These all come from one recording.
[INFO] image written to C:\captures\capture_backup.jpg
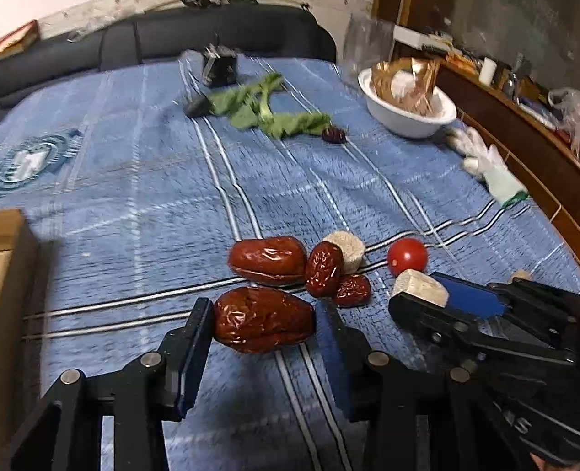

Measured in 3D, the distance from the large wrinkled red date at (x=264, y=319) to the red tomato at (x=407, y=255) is 115 mm.
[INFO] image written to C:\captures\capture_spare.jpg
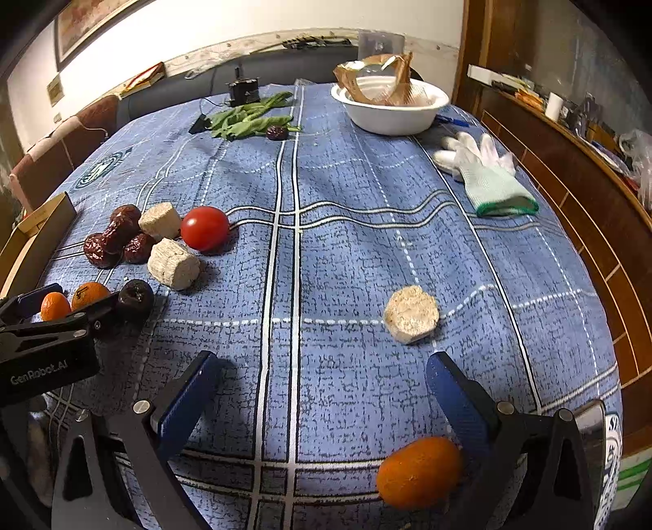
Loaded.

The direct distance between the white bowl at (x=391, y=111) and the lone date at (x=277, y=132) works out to 131 mm.
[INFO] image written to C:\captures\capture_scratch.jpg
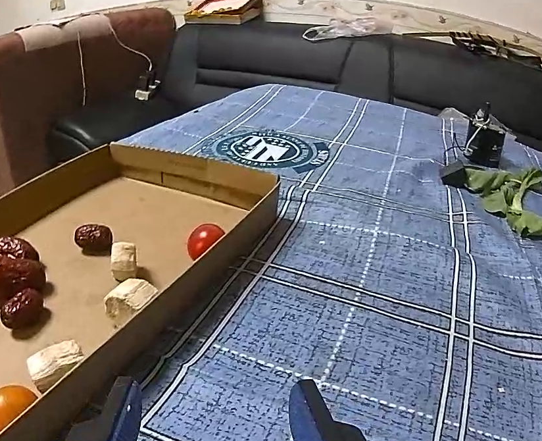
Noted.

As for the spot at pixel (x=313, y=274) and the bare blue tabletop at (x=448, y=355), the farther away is the spot at pixel (x=313, y=274).
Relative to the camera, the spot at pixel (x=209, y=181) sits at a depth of 369 mm.
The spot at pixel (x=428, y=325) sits 250 mm from the camera.
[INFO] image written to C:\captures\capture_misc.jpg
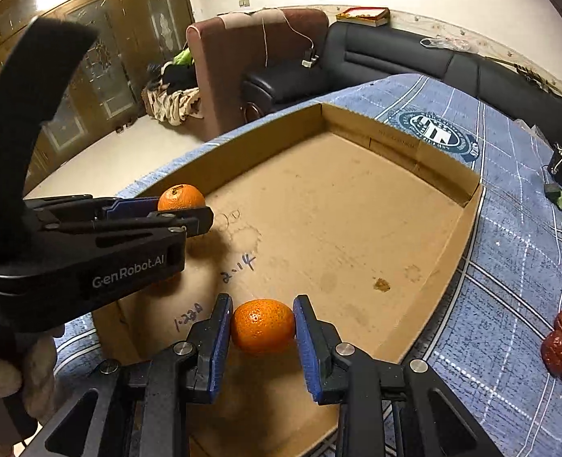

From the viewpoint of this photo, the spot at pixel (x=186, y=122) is 1790 mm away.
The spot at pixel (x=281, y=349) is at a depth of 105 mm.
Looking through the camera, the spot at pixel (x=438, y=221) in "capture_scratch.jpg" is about 364 mm away.
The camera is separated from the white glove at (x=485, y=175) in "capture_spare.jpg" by 179 mm.
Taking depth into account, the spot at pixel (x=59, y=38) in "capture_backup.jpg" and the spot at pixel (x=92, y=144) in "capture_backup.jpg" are 1225 mm apart.
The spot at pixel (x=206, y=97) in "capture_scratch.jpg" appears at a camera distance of 1602 mm.
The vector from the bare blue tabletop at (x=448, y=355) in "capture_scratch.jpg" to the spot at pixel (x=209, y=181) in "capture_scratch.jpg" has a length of 250 mm.
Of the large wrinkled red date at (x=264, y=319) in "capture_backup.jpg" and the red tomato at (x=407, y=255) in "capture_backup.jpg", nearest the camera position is the large wrinkled red date.
